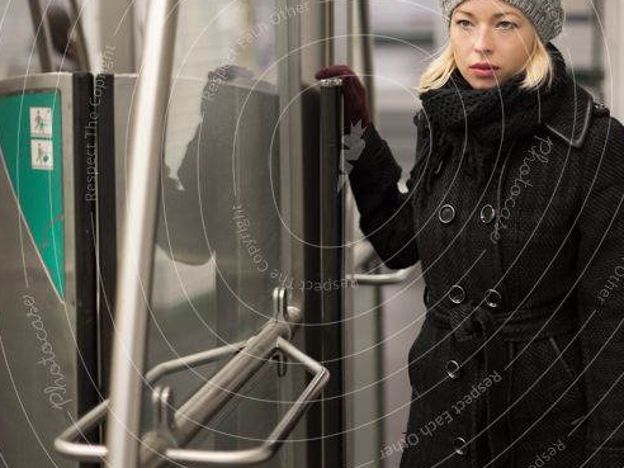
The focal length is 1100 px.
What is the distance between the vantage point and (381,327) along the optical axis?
2.26 m

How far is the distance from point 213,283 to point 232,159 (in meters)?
0.15

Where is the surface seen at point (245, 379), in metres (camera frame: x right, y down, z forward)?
(-0.08, 0.18, 1.34)

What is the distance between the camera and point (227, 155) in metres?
1.32

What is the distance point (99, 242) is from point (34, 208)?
0.15m

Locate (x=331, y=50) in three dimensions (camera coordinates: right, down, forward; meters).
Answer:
(0.03, -0.26, 1.53)

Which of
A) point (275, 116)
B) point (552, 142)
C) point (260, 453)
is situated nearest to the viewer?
point (260, 453)

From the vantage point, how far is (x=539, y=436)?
1.25m

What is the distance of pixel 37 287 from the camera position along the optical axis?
3.98 feet

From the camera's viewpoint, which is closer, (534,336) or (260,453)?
(260,453)

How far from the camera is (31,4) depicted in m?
1.51

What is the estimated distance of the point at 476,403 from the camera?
49.5 inches

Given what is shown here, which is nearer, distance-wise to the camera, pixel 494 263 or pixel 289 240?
pixel 494 263

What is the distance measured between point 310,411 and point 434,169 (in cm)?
50

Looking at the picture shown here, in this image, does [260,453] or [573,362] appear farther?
[573,362]

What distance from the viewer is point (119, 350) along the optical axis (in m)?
0.82

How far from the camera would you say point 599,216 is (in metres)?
1.18

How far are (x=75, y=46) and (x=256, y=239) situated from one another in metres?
0.63

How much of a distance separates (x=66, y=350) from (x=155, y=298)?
0.13m

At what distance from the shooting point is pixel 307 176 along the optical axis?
4.83ft

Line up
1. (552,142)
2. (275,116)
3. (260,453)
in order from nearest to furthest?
(260,453) < (552,142) < (275,116)

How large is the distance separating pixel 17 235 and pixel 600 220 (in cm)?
63

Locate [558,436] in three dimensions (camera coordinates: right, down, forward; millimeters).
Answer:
(280, 230, 1248)
